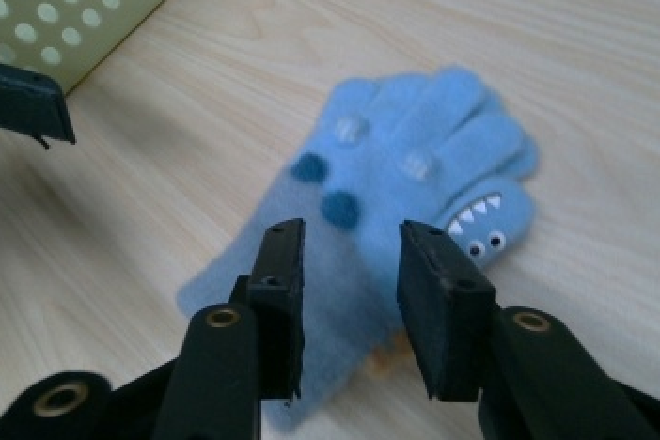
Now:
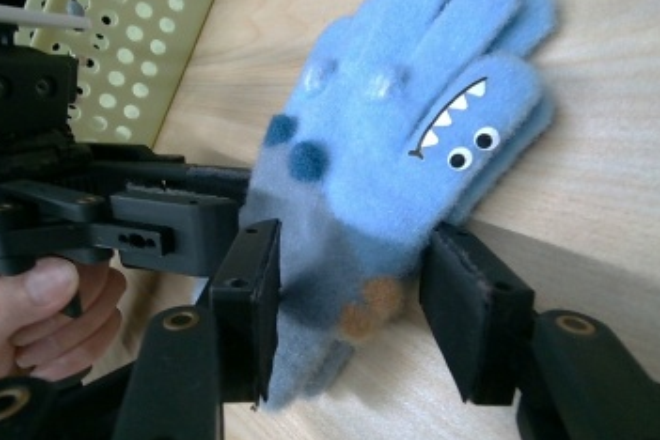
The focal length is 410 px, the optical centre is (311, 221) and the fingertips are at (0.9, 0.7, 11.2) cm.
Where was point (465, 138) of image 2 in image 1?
[482, 235]
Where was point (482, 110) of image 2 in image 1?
[497, 218]
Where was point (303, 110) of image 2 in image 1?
[335, 157]
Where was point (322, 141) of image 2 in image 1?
[356, 195]
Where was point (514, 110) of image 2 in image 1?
[518, 226]
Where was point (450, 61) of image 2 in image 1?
[472, 168]
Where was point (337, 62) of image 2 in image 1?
[369, 126]
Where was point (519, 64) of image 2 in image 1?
[520, 191]
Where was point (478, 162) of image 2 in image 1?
[488, 257]
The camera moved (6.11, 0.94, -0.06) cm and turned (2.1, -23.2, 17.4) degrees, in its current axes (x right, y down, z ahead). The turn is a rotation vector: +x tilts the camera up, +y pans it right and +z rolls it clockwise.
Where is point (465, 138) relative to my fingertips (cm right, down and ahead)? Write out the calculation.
Same point in image 1: (482, 235)
Lens distortion: small
Corrected for the turn = (482, 235) rotated by (-2.1, 23.2, -17.4) degrees = (727, 158)
Shift in x = 727 - 465 = 262 px
Pixels from centre = 727 - 311 = 416 px
Depth = (focal length · move right - pixels from centre · move ahead) / shift = (410 · 6.11 - 416 · (-0.06)) / 262 = (2505.1 - (-24.96)) / 262 = 2530.06 / 262 = 9.7 cm
Right of the camera = (x - centre x) · depth / focal length = (465 - 311) · 9.7 / 410 = 3.6 cm
Down from the camera = (y - centre y) · depth / focal length = (138 - 221) · 9.7 / 410 = -2.0 cm
Offset = (right, down, depth) - fingertips = (3.6, -2.0, 9.7) - (0.9, 0.7, 11.2) = (2.7, -2.7, -1.5) cm
Between the fingers? no
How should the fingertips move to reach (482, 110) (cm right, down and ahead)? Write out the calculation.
Same point in image 1: (497, 218)
Lens distortion: small
Corrected for the turn = (497, 218) rotated by (-2.1, 23.2, -17.4) degrees = (744, 129)
Shift in x = 744 - 482 = 262 px
Pixels from centre = 744 - 311 = 433 px
Depth = (focal length · move right - pixels from centre · move ahead) / shift = (410 · 6.11 - 433 · (-0.06)) / 262 = (2505.1 - (-25.98)) / 262 = 2531.08 / 262 = 9.7 cm
Right of the camera = (x - centre x) · depth / focal length = (482 - 311) · 9.7 / 410 = 4.0 cm
Down from the camera = (y - centre y) · depth / focal length = (110 - 221) · 9.7 / 410 = -2.6 cm
Offset = (right, down, depth) - fingertips = (4.0, -2.6, 9.7) - (0.9, 0.7, 11.2) = (3.1, -3.3, -1.5) cm
Between the fingers? no
